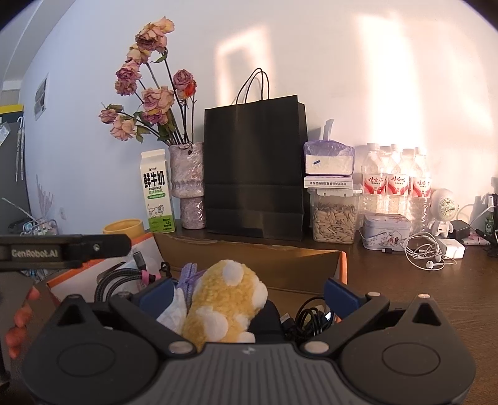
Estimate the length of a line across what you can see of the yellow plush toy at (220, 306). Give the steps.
True size: about 5.6 cm
Edge pixels: (192, 298), (254, 316)
Size in pixels = sqrt((254 - 192)^2 + (316 - 298)^2) = 65 px
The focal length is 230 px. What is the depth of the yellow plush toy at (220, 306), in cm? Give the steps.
Depth = focal length * true size / size in pixels = 230 * 5.6 / 65 = 19.8 cm
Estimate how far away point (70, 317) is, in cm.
6.3
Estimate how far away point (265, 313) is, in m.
0.243
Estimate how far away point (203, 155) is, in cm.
59.3
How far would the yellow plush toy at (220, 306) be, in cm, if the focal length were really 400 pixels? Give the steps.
Depth = focal length * true size / size in pixels = 400 * 5.6 / 65 = 34.5 cm
